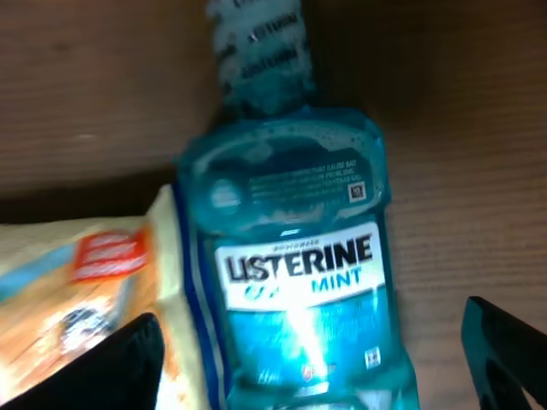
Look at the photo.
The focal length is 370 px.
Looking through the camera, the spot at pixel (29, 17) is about 5.9 inches away.
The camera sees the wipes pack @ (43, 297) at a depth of 4.8 inches.
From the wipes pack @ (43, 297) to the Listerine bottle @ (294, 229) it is 3.2 inches.
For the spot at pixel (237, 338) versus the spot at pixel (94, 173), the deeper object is the spot at pixel (94, 173).
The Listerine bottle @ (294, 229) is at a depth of 4.7 inches.
